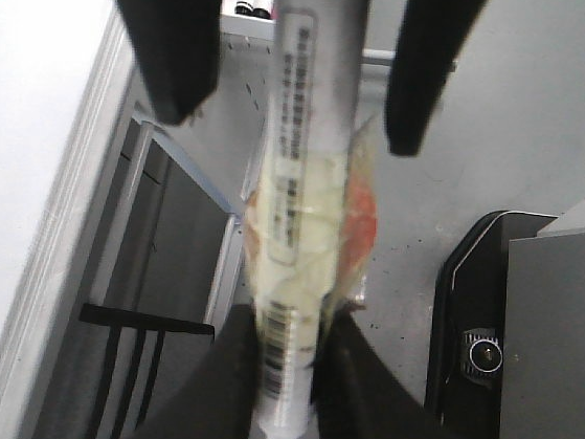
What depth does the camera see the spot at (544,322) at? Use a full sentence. In this image, the depth of the spot at (544,322) is roughly 687 mm.
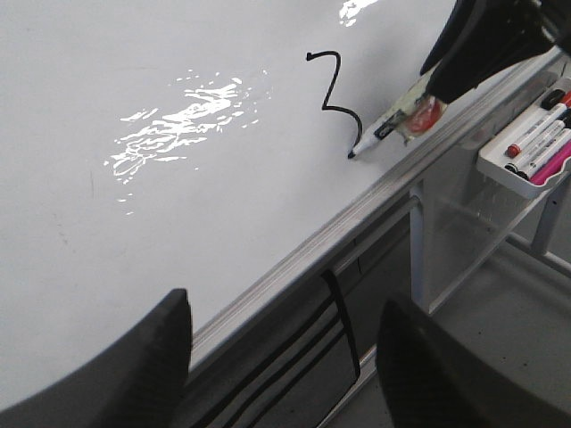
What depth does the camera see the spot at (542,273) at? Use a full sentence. In this image, the depth of the spot at (542,273) is roughly 1159 mm.
